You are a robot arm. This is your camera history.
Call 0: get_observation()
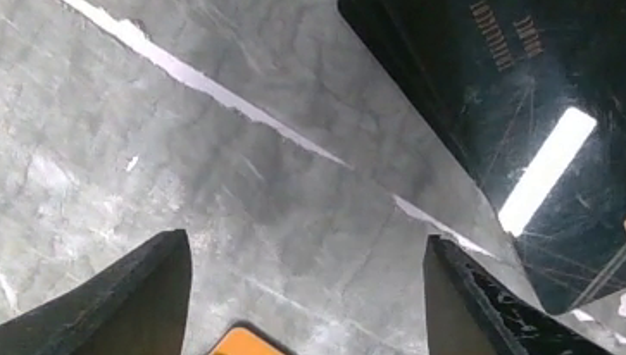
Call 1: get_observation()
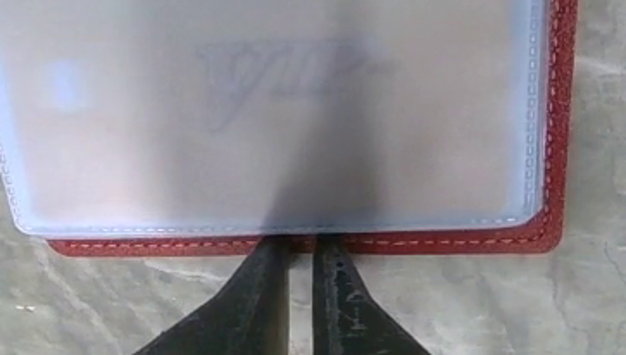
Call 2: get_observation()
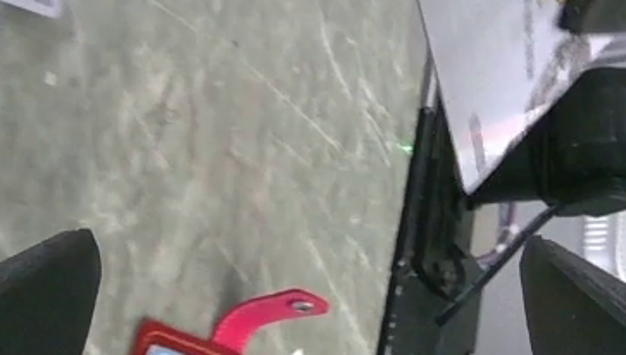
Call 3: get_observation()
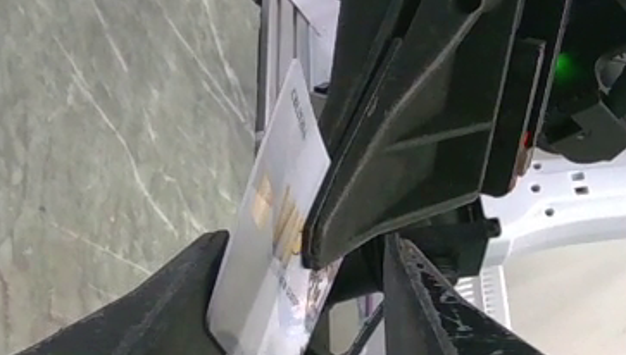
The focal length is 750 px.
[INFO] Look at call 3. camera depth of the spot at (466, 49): 0.216 meters
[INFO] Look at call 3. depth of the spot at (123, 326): 0.095 meters
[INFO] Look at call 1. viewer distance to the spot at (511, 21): 0.114 meters
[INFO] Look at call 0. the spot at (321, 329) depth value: 0.179 meters
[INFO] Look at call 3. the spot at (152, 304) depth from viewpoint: 0.103 meters
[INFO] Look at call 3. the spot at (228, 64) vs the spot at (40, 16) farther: the spot at (228, 64)
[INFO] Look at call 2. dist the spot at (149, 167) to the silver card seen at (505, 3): 0.187 meters
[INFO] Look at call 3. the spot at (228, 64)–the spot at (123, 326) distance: 0.499 meters
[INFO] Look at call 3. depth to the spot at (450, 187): 0.226 meters
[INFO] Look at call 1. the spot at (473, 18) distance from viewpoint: 0.114 meters
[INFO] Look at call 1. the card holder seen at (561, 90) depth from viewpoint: 0.126 meters
